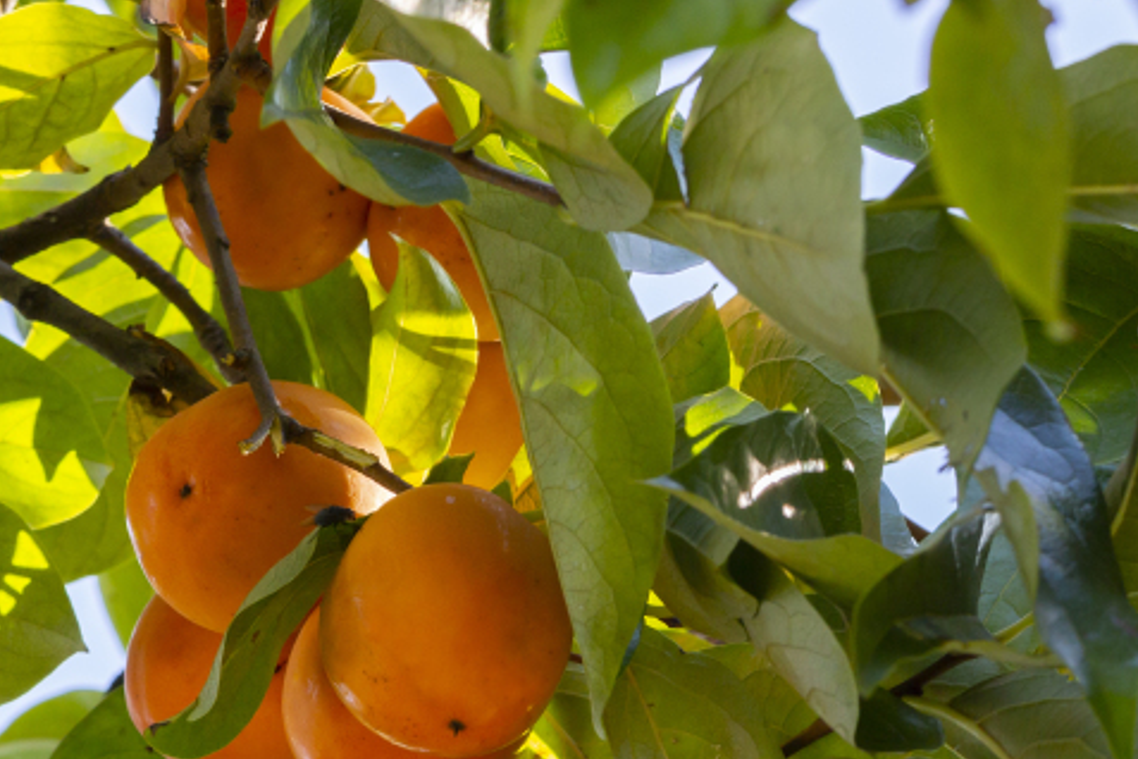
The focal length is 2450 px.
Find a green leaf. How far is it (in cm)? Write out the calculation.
Location: (583, 411)
Endpoints: (537, 206), (607, 698)
Size in pixels = √((607 − 537)² + (698 − 206)²) = 497 px
Physical size ≈ 11.3 cm
Depth = focal length × physical size ÷ size in pixels = 2450 × 11.3 ÷ 497 = 55.7 cm
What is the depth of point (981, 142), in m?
0.398
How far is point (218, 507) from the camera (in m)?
0.658
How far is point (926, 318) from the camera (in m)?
0.510
